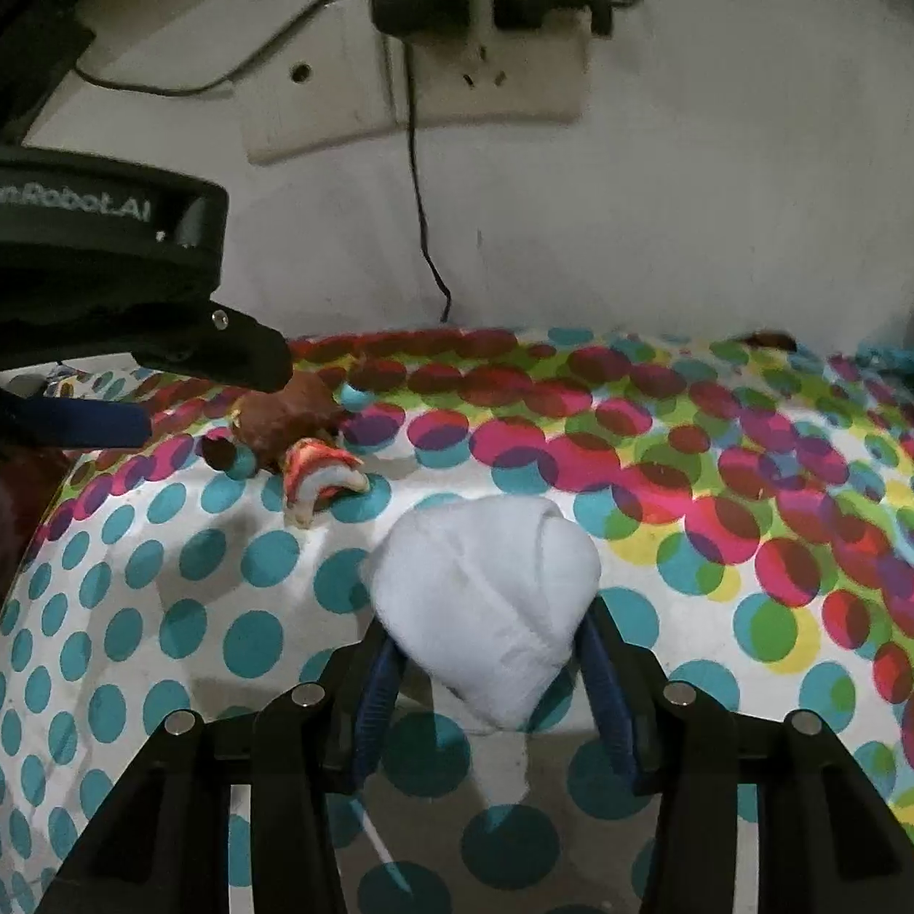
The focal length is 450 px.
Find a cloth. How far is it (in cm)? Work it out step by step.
Position in the image: (482, 589)
Endpoints: (404, 516), (570, 654)
Size in the image = √((570 - 404)² + (654 - 516)²) = 216 px
True size ≈ 4.8 cm
Depth = focal length × true size / size in the image = 450 × 4.8 / 216 = 10.0 cm
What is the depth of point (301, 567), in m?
0.145
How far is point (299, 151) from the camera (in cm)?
16.1
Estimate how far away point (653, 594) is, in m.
0.130
